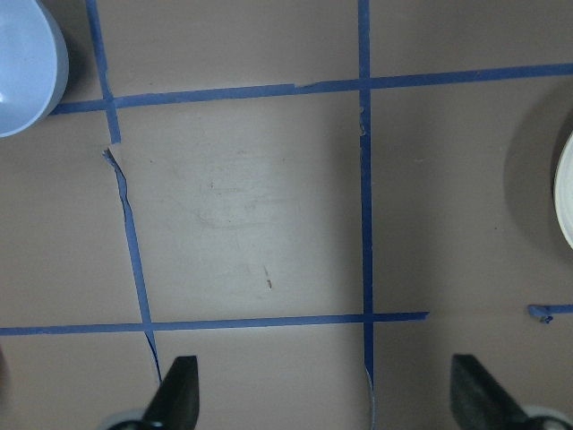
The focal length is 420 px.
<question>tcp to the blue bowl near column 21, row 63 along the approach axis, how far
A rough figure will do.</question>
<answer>~0.25 m.</answer>
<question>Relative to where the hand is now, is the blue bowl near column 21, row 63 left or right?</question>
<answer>Left.</answer>
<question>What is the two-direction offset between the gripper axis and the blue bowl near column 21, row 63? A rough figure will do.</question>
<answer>Left 0.26 m / up 0.17 m.</answer>
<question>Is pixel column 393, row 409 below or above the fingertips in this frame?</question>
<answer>Below.</answer>
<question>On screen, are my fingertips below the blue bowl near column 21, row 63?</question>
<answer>Yes.</answer>
